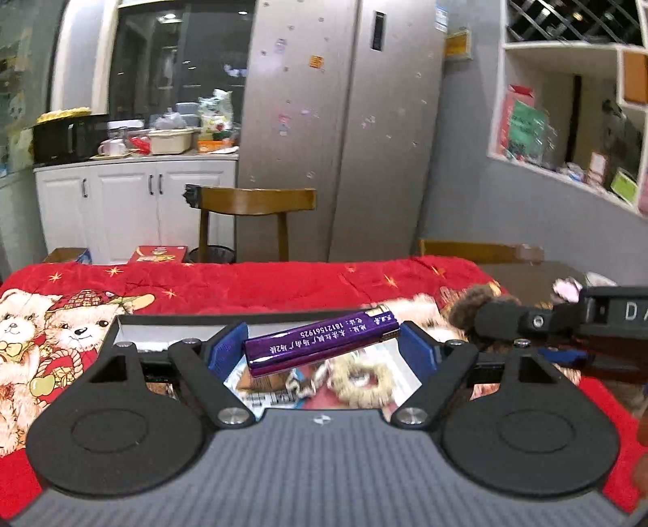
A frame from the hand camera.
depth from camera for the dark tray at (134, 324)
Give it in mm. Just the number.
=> 287
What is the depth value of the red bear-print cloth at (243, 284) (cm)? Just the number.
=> 44.7
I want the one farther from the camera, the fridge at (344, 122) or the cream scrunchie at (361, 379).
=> fridge
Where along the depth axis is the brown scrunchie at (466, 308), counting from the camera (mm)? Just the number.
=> 153
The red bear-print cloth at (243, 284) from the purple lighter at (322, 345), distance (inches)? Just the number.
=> 13.1
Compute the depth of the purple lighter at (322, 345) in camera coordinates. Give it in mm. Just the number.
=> 136
